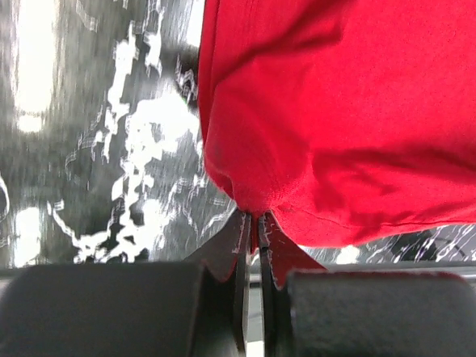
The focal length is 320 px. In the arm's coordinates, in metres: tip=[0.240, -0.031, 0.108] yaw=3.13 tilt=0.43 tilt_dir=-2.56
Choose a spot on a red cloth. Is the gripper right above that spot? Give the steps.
Red cloth: pixel (358, 94)
Going straight down, the gripper lands at: (210, 125)
Gap right in the picture ~ 0.115 m
Gap up in the picture ~ 0.010 m
Picture right, in the arm's axes = (cos(yaw), sin(yaw)) = (cos(3.13), sin(3.13)) = (-1.000, 0.012)
Picture up, in the arm's axes = (-sin(yaw), cos(yaw)) = (-0.012, -1.000)
Move = gap right * picture right + gap up * picture up = 0.115 * (-1.000, 0.012) + 0.010 * (-0.012, -1.000) = (-0.115, -0.009) m
Goal = tip + move = (0.240, -0.031) + (-0.115, -0.009) = (0.125, -0.040) m
Length of the move = sqrt((-0.115)**2 + (-0.009)**2) = 0.115 m
Lined up (within 0.02 m)? 0.115 >= 0.02, so no
